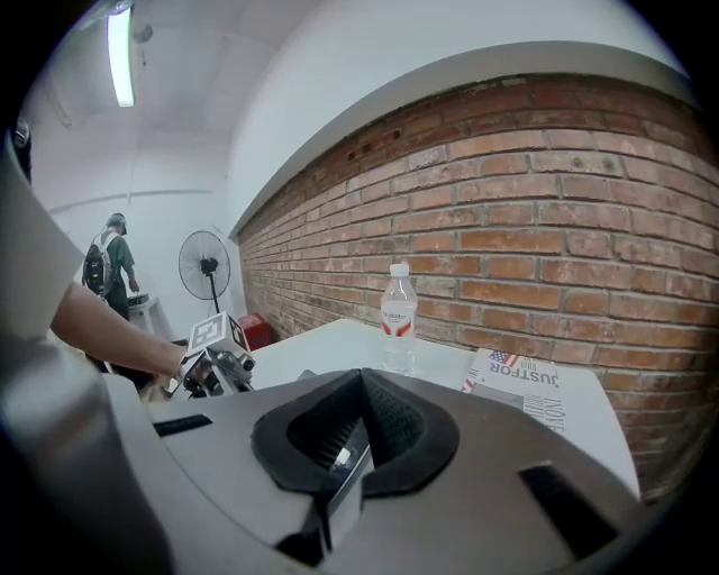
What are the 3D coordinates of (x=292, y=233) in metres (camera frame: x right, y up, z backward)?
(-0.390, 0.305, -0.919)

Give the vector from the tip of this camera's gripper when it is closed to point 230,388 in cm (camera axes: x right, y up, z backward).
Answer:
(-14.7, -6.9, -4.9)

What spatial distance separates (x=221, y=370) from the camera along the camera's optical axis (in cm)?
17.4

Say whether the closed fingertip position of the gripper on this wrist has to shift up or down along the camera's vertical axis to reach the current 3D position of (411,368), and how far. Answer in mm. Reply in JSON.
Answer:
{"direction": "down", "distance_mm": 111}

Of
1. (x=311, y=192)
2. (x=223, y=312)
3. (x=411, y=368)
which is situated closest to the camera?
(x=223, y=312)

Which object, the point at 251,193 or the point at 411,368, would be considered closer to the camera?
the point at 411,368

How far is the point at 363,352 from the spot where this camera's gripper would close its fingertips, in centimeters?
35.1

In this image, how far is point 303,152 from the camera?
0.557m

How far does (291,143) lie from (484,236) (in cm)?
78.3

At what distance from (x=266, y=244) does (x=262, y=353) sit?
1.087m

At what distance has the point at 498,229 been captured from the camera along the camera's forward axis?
305 millimetres

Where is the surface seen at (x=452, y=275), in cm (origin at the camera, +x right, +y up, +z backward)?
(23.0, 2.5, -39.4)

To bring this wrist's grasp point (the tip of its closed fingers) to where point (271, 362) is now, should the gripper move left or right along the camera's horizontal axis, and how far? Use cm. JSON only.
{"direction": "left", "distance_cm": 22.4}

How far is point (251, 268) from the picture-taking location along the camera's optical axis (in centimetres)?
174.9

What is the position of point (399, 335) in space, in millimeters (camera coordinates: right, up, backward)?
(66, -84, -277)

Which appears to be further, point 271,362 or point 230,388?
point 271,362

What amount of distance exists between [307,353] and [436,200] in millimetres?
532

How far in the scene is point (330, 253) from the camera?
703 millimetres

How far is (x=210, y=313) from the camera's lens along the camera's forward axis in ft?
6.739

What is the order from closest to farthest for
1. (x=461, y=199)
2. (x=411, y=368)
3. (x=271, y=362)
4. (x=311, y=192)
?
1. (x=411, y=368)
2. (x=461, y=199)
3. (x=271, y=362)
4. (x=311, y=192)

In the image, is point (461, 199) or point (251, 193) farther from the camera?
point (251, 193)

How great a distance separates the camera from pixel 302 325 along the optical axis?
0.987m

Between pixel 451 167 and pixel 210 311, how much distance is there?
3.081 meters

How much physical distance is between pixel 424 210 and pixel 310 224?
1.827 ft

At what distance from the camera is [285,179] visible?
77.2 cm

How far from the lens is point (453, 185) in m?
0.353

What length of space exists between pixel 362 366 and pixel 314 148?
76.8cm
